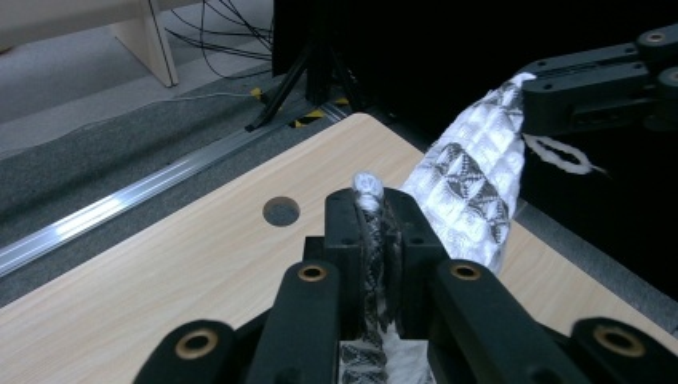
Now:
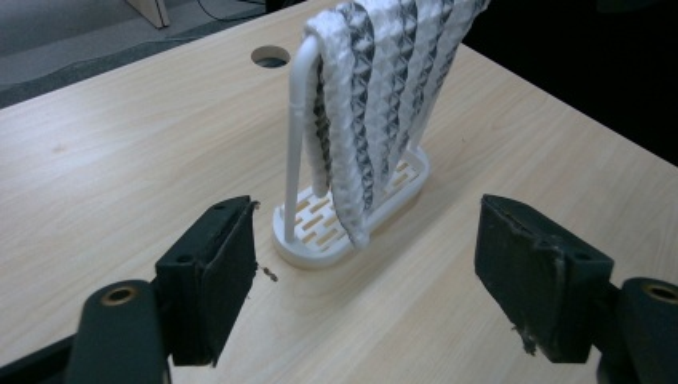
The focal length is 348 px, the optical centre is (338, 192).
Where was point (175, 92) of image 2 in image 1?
[192, 262]
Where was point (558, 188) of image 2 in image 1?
hidden
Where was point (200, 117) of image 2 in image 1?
[216, 294]
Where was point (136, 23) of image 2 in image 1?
[146, 81]
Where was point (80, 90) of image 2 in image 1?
[103, 264]
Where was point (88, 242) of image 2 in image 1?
out of view
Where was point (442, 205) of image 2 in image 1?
out of view
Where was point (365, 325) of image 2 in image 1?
out of view
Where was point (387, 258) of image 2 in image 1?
out of view
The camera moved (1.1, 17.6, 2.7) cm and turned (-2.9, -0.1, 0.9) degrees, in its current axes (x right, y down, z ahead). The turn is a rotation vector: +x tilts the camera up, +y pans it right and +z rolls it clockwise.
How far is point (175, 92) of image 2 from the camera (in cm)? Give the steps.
Same point in image 1: (192, 262)
Lens distortion: small
Without the rotation = (192, 262) rotated by (2.9, 0.1, -0.9) degrees = (195, 246)
Shift in y = 246 - 92 = 154 px
Pixels from centre = 246 - 192 = 54 px
Depth = (focal length * move down - pixels from centre * move ahead) / shift = (348 * 17.6 - 54 * 2.7) / 154 = (6124.8 - 145.8) / 154 = 5979 / 154 = 38.8 cm
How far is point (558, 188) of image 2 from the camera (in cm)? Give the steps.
Same point in image 1: hidden, so can't triangulate
Depth: about 36.7 cm
